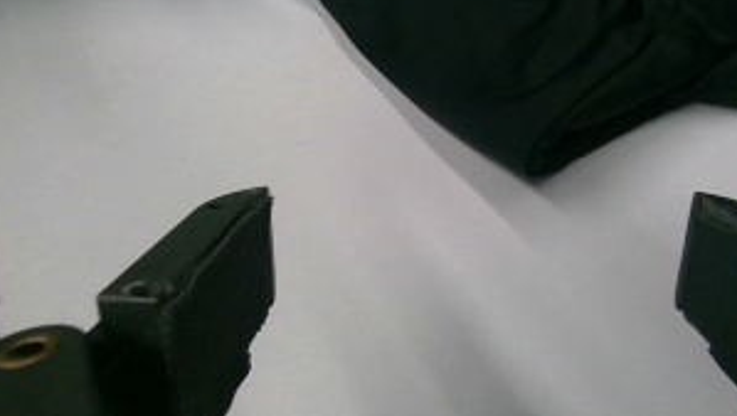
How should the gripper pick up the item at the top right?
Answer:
Pinch a raised fold of the fabric gently between the jaws and lift slowly so it doesn't slip or snag.
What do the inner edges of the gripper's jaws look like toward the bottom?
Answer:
Rough and jagged
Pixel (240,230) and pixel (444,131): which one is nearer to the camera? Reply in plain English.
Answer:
In the depth comparison of pixel (240,230) and pixel (444,131), the closer one is pixel (240,230).
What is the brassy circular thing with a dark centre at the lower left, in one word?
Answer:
Ring
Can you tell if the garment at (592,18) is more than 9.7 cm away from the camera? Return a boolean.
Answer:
True
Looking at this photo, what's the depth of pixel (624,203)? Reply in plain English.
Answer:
From the look of it, pixel (624,203) is 18.4 cm from the camera.
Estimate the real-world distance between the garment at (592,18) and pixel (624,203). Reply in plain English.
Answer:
The actual distance between the garment at (592,18) and pixel (624,203) is close to 8.1 cm.
